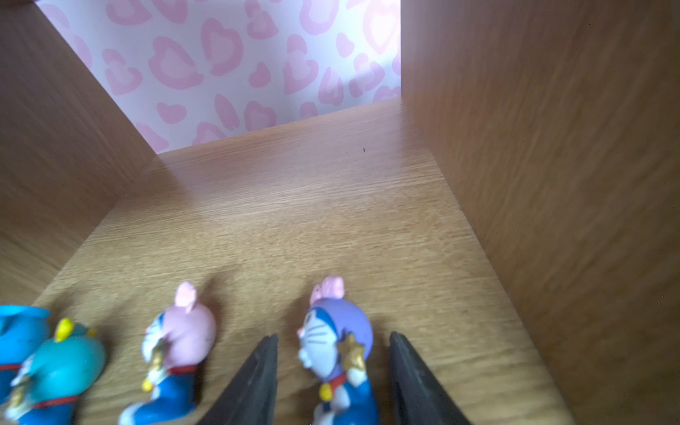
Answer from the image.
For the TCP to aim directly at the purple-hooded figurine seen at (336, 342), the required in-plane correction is 0.1 inches to the right and 0.5 inches up.
